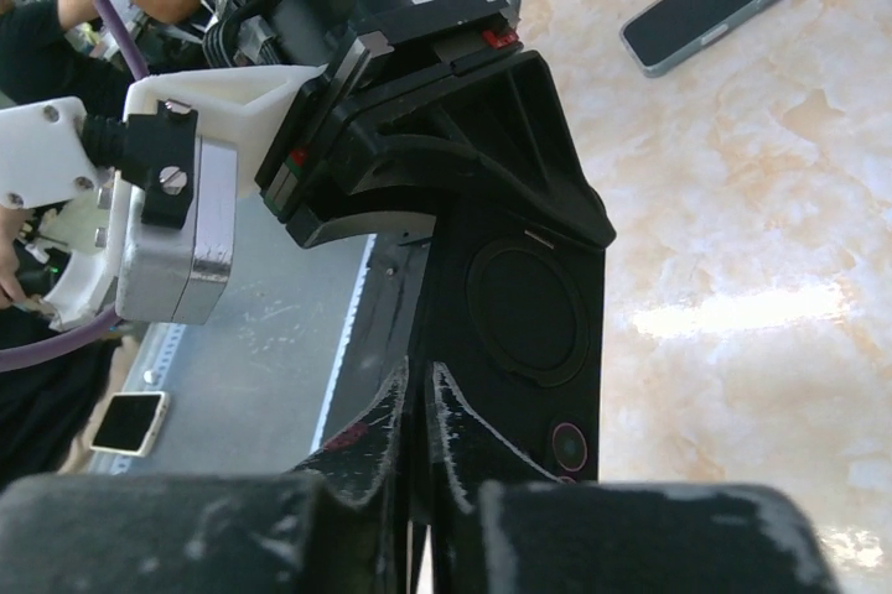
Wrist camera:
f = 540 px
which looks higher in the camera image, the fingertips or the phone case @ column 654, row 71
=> The phone case @ column 654, row 71.
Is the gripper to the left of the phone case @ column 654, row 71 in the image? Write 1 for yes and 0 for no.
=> 1
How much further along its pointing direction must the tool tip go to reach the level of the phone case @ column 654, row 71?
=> About 0.327 metres.
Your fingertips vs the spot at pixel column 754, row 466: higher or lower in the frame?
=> Higher.
